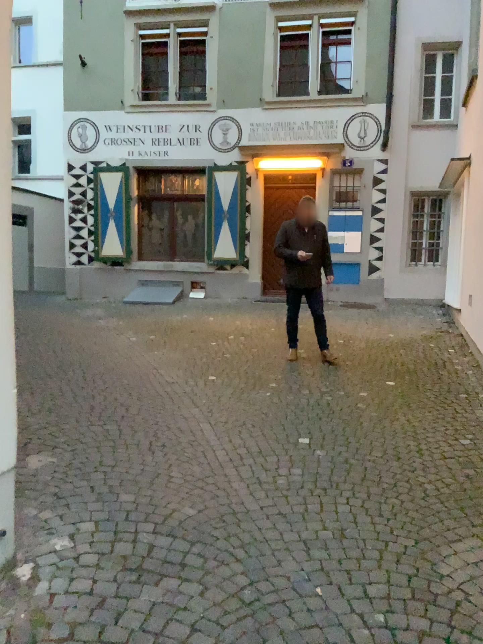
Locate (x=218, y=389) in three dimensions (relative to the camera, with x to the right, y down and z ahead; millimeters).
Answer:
(-184, 637, 4535)

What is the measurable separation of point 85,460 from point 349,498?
4.75 feet

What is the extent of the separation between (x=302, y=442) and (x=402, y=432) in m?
0.70

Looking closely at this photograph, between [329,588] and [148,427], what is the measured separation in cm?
184

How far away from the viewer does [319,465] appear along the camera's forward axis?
123 inches

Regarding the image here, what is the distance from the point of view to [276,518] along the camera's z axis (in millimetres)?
2545

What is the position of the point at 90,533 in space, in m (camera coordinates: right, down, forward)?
(-0.63, 0.92, 2.25)

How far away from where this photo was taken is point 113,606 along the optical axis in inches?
72.4

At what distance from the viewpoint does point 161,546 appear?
87.5 inches

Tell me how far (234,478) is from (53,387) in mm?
1940

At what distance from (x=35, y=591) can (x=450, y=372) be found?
4.07 m

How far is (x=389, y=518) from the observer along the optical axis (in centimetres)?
254

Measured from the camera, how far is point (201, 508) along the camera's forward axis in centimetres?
259

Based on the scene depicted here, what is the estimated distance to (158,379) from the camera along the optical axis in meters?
4.71

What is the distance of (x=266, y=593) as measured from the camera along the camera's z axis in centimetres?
199

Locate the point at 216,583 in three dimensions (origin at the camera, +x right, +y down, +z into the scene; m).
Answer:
(-0.09, 1.01, 2.02)

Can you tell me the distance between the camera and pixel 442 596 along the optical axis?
201 cm
